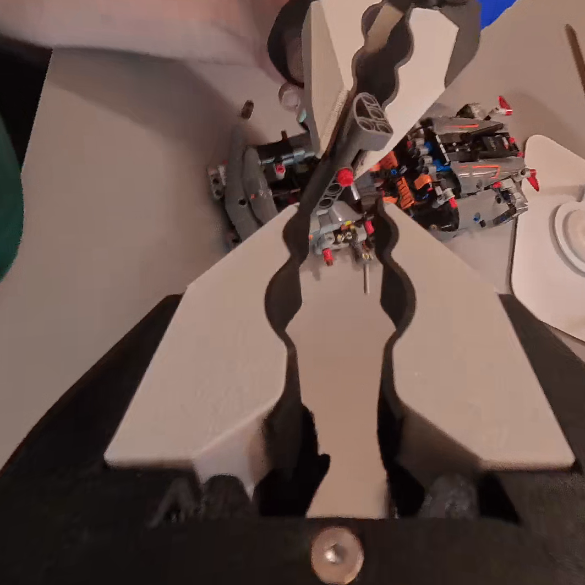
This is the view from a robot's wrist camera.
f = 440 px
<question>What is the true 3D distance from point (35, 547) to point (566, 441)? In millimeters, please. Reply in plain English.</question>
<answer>The distance of point (35, 547) from point (566, 441) is about 72 mm.</answer>
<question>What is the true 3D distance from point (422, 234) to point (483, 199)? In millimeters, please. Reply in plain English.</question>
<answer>The distance of point (422, 234) from point (483, 199) is about 279 mm.</answer>
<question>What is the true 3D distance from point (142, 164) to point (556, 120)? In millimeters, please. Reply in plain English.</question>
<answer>The distance of point (142, 164) from point (556, 120) is about 467 mm.</answer>
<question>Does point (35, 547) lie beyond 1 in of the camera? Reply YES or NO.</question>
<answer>YES</answer>
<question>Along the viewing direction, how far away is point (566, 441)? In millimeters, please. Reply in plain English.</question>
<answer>From the lens, point (566, 441) is about 64 mm away.</answer>
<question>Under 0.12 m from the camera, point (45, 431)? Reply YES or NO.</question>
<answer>YES</answer>
